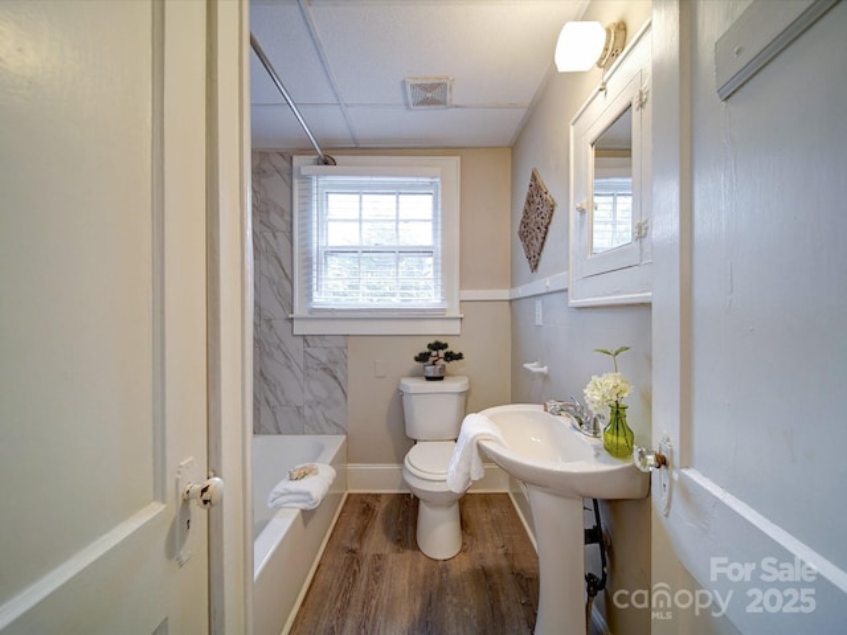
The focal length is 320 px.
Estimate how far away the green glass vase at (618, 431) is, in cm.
94.2
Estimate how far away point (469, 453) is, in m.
1.154
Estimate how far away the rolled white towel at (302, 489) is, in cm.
144.3
